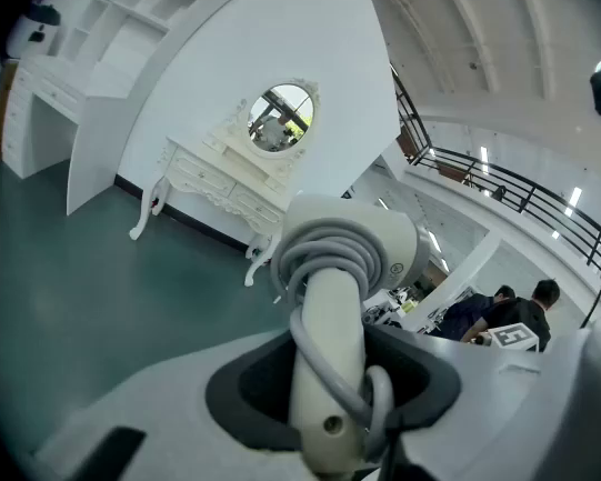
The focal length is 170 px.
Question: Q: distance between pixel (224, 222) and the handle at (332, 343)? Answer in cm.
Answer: 172.8 centimeters

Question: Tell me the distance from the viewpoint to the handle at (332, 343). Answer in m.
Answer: 0.080 meters

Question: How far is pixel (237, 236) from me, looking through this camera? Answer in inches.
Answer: 67.0 inches

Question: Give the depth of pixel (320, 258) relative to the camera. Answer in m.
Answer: 0.107 meters

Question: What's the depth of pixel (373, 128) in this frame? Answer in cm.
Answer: 128.0 centimeters

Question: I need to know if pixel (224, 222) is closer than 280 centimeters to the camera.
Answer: yes

